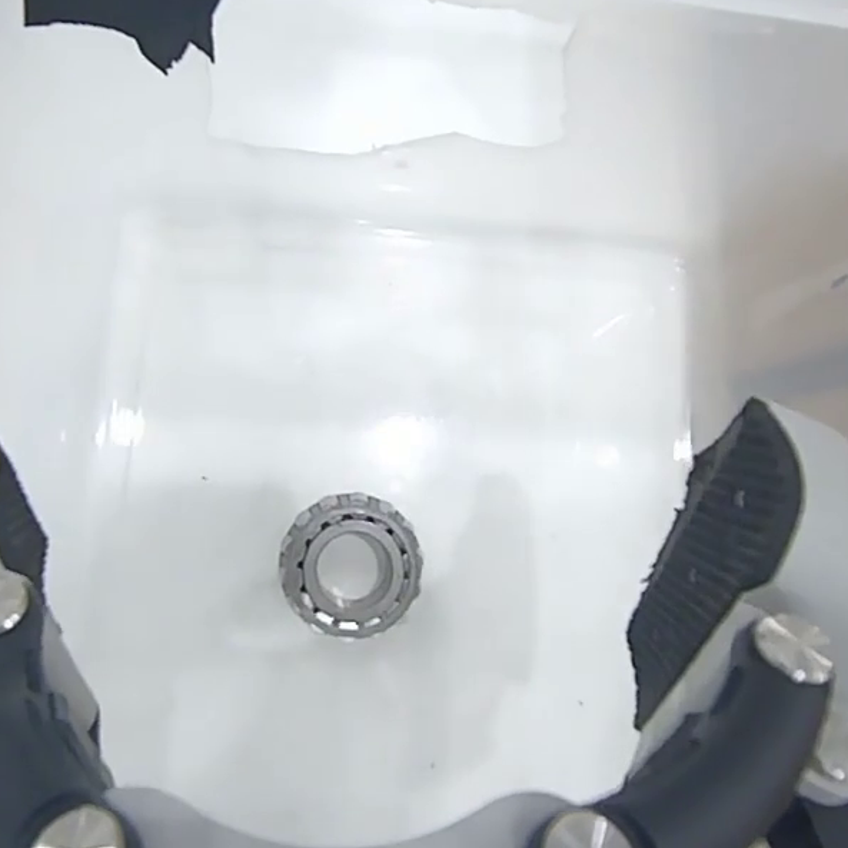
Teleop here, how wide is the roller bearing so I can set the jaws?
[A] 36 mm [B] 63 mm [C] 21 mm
[A] 36 mm
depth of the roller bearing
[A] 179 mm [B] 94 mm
[A] 179 mm
